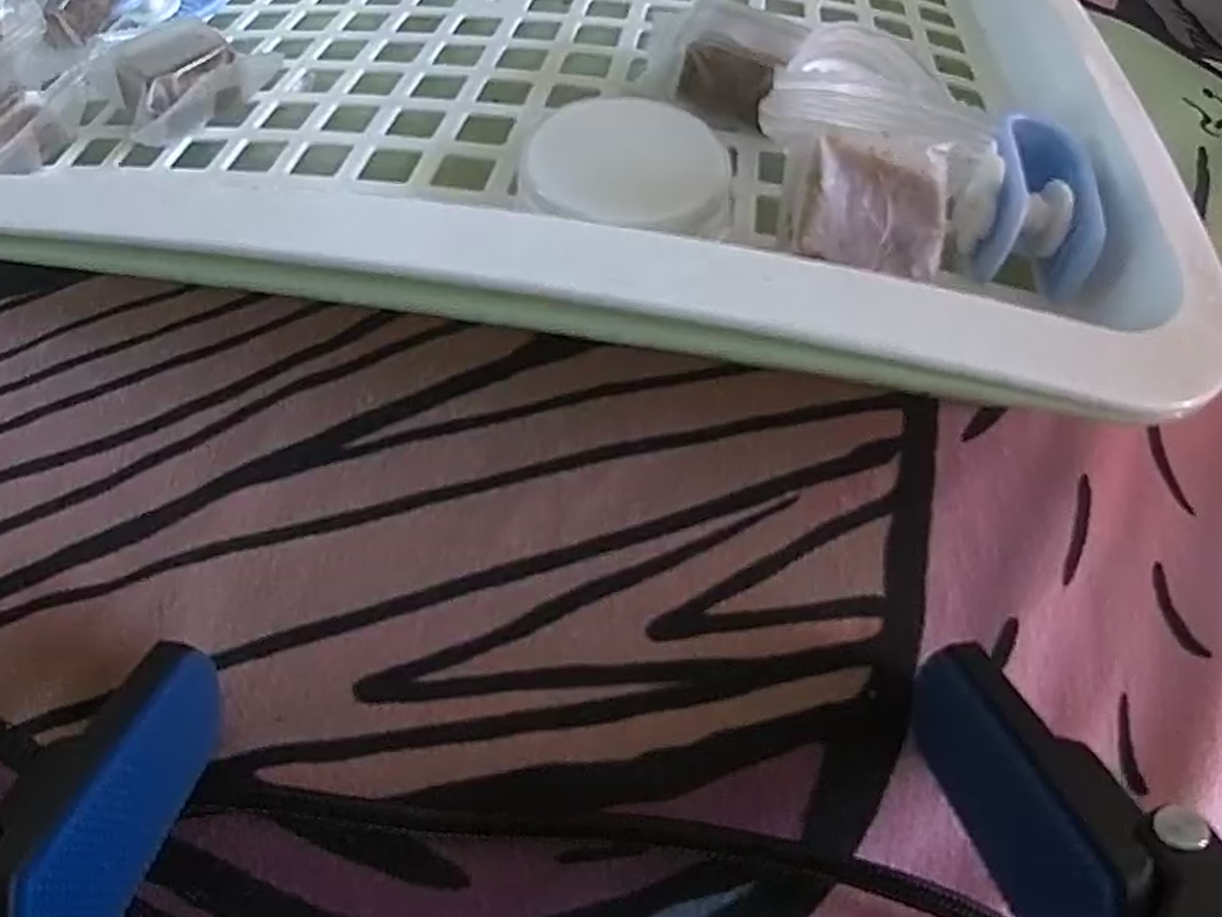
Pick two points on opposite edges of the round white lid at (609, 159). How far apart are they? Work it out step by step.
Physical size ≈ 3.8 cm
Edge pixels: (525, 148), (732, 175)
Size in the image = √((732 − 525)² + (175 − 148)²) = 209 px
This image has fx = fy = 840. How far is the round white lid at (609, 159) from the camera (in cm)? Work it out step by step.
Depth = focal length × physical size / size in the image = 840 × 3.8 / 209 = 15.3 cm
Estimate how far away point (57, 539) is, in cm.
12.6
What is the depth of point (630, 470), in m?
0.135
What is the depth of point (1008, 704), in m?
0.087
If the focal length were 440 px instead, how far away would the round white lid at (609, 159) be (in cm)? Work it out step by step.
Depth = focal length × physical size / size in the image = 440 × 3.8 / 209 = 8.0 cm
